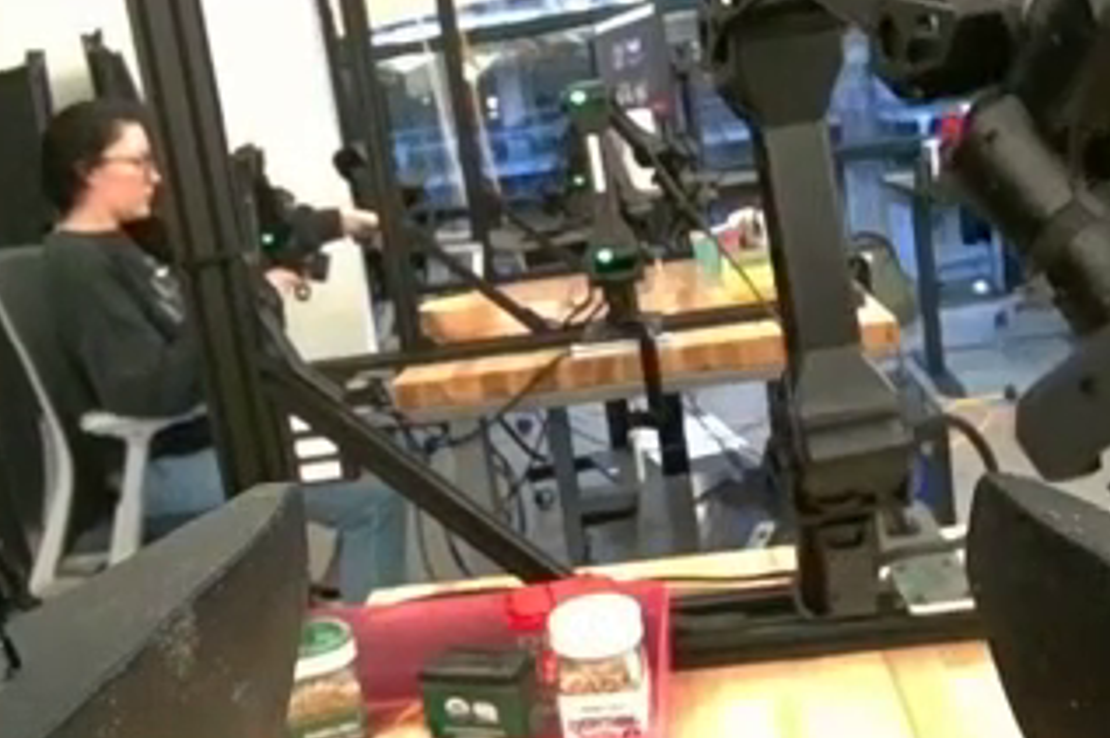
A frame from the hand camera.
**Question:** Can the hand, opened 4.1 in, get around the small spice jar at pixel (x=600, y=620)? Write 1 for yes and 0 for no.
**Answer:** 1

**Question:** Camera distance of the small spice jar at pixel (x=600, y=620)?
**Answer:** 22.1 in

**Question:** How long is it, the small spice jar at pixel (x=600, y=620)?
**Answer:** 2.7 in

